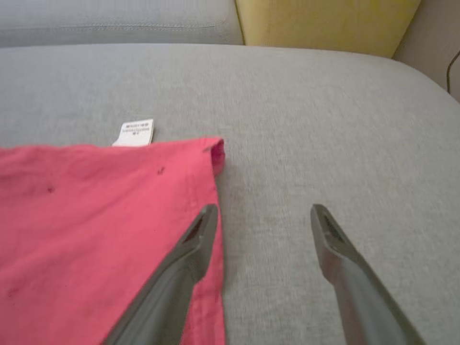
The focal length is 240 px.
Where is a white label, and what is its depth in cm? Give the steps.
Position in the image: (135, 132)
Opposite edges: (120, 132), (153, 132)
Span in pixels = 153 - 120 = 33 px
Actual span ~ 2.7 cm
Depth = focal length * actual span / span in pixels = 240 * 2.7 / 33 = 19.6 cm
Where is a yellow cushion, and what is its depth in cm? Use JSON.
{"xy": [323, 23], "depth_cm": 42.0}
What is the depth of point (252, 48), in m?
0.317
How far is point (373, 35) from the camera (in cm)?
44.6
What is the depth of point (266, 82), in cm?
26.0
